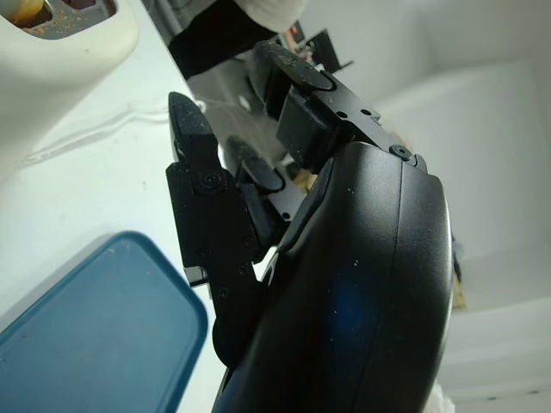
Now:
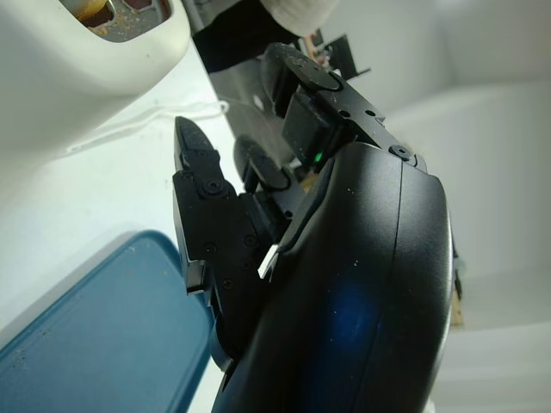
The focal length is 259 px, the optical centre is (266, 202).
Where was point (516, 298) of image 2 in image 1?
[514, 276]
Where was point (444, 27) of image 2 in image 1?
[422, 15]
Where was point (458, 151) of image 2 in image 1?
[445, 136]
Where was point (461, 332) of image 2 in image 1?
[463, 314]
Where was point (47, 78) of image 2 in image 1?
out of view
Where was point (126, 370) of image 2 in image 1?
[111, 369]
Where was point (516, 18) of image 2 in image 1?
[492, 0]
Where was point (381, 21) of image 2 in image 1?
[360, 13]
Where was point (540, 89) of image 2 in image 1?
[521, 69]
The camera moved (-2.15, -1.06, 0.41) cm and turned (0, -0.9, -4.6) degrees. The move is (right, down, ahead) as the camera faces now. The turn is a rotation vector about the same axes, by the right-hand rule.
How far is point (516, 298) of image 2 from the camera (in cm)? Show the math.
In image 1: (514, 276)
Lens distortion: too large to triangulate
Depth ≈ 274.5 cm
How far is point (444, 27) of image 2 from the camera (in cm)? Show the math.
In image 1: (422, 15)
Lens distortion: small
Without the rotation = (422, 15) rotated by (0, 0.9, 4.6) degrees = (442, 27)
Parallax in x = 442 - 444 = -2 px, too small to triangulate
Depth ≈ 262.5 cm
